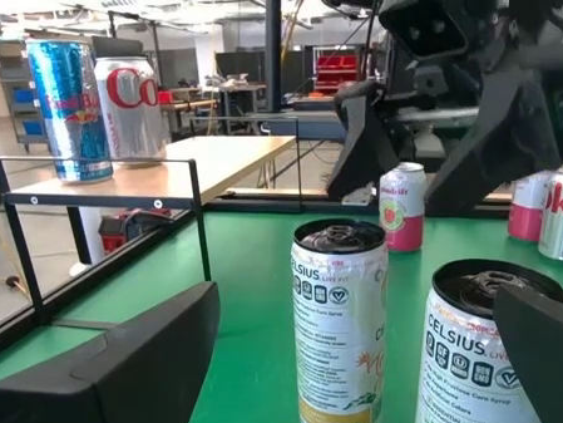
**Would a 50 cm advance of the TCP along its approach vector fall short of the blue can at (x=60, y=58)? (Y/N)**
N

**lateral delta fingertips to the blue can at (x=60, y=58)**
246 mm to the left

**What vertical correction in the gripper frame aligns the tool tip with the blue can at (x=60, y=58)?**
76 mm up

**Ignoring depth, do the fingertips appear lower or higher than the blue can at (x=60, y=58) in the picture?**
lower

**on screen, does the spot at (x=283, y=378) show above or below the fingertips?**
below

